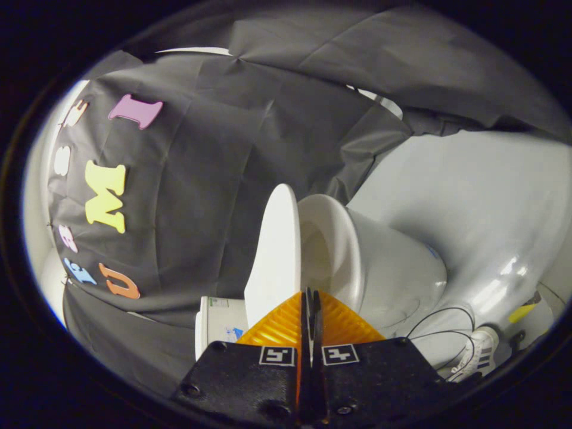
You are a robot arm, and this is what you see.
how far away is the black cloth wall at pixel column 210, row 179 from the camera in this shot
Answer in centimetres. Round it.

87

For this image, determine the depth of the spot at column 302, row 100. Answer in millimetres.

698

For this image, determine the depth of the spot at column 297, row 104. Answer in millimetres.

720

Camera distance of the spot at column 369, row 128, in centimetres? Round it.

74

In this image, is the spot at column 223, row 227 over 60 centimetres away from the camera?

Yes.

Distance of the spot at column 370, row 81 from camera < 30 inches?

Yes.

